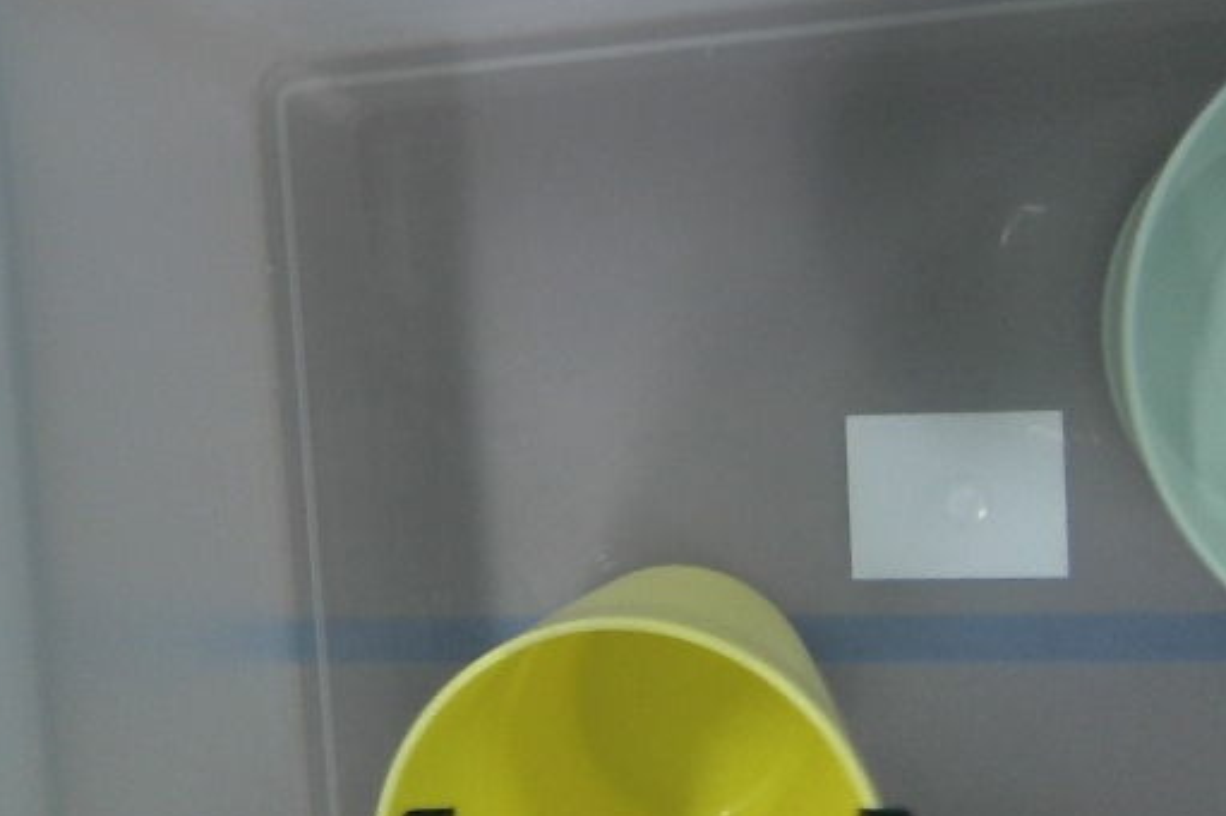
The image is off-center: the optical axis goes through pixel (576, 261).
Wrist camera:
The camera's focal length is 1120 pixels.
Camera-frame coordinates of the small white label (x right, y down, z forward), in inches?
(3.2, 2.0, 9.3)

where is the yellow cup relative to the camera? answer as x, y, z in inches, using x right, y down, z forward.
(0.7, 3.8, 9.5)

